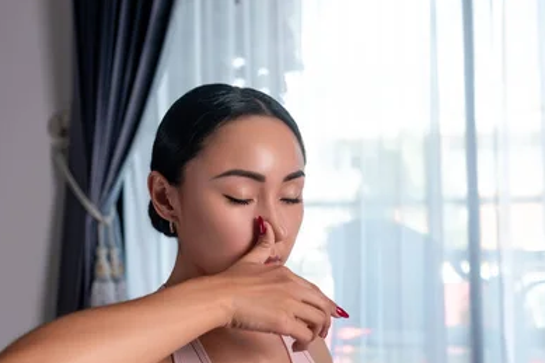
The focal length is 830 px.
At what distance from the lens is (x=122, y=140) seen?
2895mm

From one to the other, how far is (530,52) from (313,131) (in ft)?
2.55

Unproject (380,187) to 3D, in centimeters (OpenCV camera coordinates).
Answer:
(37, 2, 283)

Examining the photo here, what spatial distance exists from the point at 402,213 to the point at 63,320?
84.4 inches

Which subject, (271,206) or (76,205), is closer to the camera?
(271,206)

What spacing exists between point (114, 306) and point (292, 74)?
2.17m

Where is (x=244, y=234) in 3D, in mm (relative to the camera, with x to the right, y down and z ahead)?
(-32, 61, 938)

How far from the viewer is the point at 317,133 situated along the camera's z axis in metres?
2.86

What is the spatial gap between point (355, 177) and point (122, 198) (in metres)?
0.84

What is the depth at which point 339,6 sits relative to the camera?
9.47ft

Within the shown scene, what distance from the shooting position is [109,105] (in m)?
2.92

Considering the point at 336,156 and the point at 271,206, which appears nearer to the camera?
the point at 271,206

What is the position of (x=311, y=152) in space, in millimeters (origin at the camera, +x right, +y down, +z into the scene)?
(135, -101, 2863)

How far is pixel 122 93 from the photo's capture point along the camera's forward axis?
2.94 meters

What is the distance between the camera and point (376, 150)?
2.84 metres

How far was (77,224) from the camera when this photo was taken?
297 centimetres

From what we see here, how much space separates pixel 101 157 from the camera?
290 centimetres

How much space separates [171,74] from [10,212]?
79cm

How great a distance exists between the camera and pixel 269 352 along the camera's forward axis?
1019 mm

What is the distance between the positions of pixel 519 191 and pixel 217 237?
2050mm

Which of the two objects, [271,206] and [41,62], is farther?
[41,62]
